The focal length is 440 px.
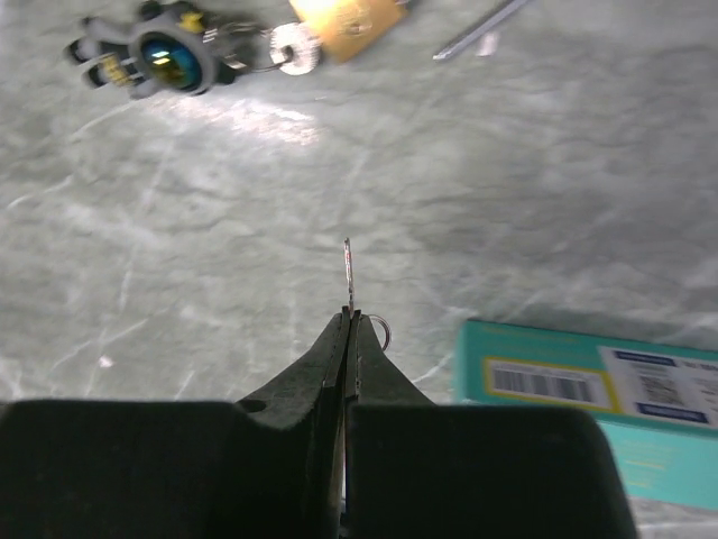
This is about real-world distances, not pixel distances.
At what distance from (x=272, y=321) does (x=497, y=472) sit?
0.199 m

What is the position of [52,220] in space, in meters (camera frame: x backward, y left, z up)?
(-0.211, 0.153, 0.023)

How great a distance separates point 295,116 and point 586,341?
150 mm

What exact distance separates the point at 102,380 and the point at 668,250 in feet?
1.017

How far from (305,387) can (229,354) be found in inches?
6.71

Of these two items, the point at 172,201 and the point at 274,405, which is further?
the point at 172,201

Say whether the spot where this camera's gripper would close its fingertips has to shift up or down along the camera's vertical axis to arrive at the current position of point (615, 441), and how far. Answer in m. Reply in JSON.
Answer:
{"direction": "down", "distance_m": 0.044}

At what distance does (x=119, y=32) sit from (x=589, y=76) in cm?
15.3

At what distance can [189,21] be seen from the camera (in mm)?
131

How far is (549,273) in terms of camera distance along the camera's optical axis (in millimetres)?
179

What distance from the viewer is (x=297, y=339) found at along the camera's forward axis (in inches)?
8.83

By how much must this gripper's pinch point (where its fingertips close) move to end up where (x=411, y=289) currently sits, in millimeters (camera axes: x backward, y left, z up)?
(-46, -25, 9)

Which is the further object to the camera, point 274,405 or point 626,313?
point 626,313

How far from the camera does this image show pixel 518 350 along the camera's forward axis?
0.595ft

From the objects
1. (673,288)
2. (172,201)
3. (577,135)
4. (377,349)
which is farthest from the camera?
(172,201)

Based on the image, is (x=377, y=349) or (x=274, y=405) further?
(x=377, y=349)

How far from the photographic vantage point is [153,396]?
0.274m

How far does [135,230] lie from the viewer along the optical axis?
0.674ft

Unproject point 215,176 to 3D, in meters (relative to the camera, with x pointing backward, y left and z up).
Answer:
(-0.183, 0.063, 0.037)

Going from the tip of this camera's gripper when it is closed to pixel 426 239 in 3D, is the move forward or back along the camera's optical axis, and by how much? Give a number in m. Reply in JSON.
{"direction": "forward", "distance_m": 0.032}

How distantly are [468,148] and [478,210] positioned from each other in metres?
0.025

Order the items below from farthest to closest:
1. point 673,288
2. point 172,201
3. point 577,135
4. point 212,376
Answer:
point 212,376 > point 172,201 > point 673,288 > point 577,135

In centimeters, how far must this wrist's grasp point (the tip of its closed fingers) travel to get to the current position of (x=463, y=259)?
6.0

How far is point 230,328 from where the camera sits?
0.751 feet

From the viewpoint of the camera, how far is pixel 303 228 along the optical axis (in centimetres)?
18.8

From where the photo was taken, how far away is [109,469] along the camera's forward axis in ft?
0.101

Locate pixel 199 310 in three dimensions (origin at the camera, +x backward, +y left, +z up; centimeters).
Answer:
(-22.6, 8.6, -2.2)
